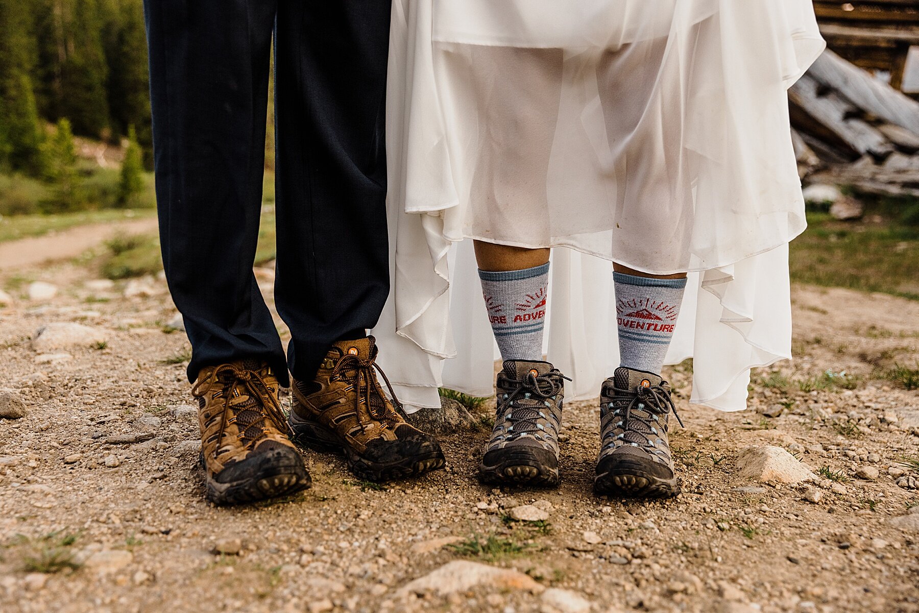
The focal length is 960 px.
Which of these is closer to the viewer: the gray hiking boot located at (635, 437) or the weathered wooden plank located at (836, 119)? Return JSON.
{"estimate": "gray hiking boot"}
Checking: how far is the brown hiking boot located at (359, 417) from my camera right now, in cm? Return JSON.
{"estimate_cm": 119.7}
depth of the spot at (287, 139)
Give it in cm. Return JSON.
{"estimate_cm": 116.8}
Give the 3D distance separating the brown hiking boot located at (359, 417) and the gray hiking boot located at (635, 437). Give it in cm. Return JSON.
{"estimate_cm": 34.4}
depth check: the small rock located at (470, 580) vs the boot sole located at (361, 463), which is farther
Return JSON.
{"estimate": "boot sole"}
So is the spot at (506, 148) further from the camera than 68cm, would you say? Return JSON.
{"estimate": true}
